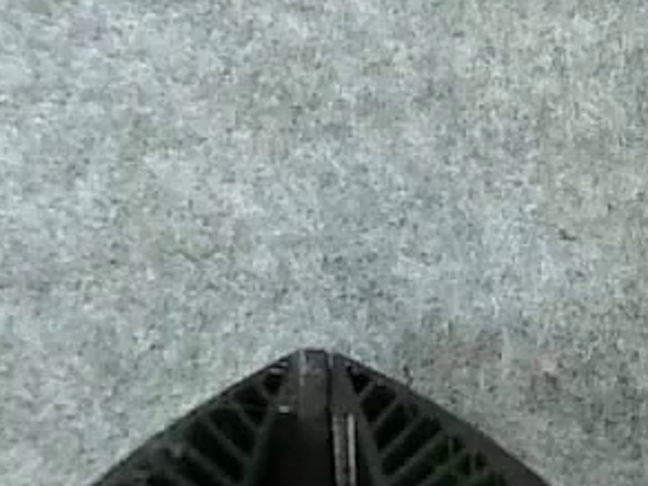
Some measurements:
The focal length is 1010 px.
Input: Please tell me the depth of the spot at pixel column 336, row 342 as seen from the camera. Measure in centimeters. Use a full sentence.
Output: The range from the camera to the spot at pixel column 336, row 342 is 15 cm.
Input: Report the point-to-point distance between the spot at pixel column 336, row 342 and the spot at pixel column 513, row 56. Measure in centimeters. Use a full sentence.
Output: The straight-line distance between the spot at pixel column 336, row 342 and the spot at pixel column 513, row 56 is 5 cm.
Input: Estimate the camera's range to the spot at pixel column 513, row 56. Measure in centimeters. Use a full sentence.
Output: The distance from the camera to the spot at pixel column 513, row 56 comes out to 16 cm.
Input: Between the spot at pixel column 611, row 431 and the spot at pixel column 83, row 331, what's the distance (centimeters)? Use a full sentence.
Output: The segment joining the spot at pixel column 611, row 431 and the spot at pixel column 83, row 331 has a length of 8 cm.
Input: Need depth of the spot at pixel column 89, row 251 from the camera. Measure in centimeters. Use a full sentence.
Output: Seen from the camera, the spot at pixel column 89, row 251 lies at a depth of 16 cm.
